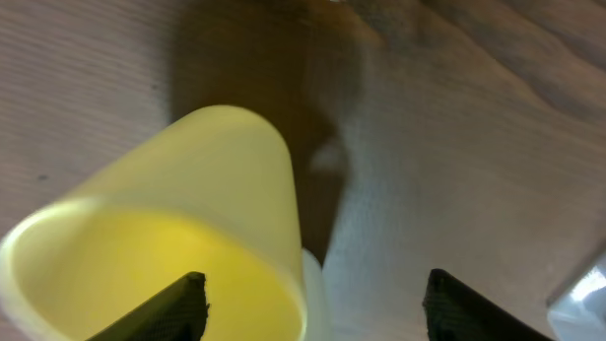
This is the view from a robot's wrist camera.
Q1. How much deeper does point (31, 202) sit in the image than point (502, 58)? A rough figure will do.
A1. around 5 cm

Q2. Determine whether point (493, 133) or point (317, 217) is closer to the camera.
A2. point (493, 133)

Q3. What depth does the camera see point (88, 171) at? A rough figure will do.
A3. around 16 cm

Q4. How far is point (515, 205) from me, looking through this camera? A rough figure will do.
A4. around 16 cm

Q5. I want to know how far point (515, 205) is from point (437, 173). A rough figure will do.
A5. around 5 cm

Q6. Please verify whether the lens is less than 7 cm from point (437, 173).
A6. no

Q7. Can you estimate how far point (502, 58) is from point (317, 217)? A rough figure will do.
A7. around 11 cm

